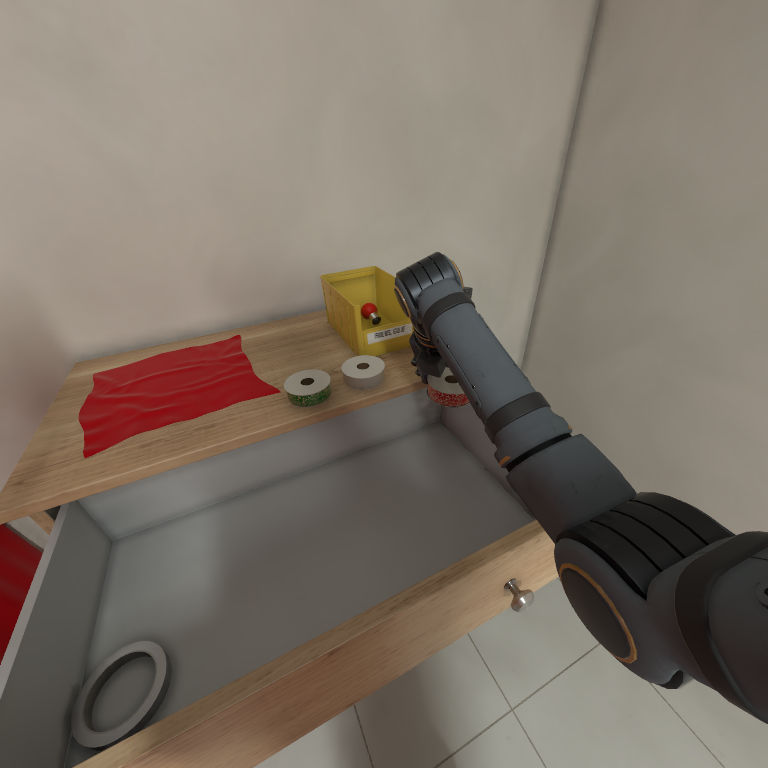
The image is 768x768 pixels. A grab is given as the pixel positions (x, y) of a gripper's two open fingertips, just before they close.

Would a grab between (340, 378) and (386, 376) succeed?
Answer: Yes

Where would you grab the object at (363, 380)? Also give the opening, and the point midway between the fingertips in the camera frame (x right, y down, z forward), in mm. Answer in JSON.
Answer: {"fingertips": [[340, 377], [386, 373]], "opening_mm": 90, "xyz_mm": [-40, -16, 669]}

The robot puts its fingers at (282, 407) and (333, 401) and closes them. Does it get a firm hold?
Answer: No

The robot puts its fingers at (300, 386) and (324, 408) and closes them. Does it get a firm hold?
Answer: No

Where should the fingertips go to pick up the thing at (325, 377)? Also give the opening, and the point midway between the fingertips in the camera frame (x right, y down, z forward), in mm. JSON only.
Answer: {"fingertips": [[284, 396], [333, 386]], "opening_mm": 90, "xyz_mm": [-139, 14, 633]}

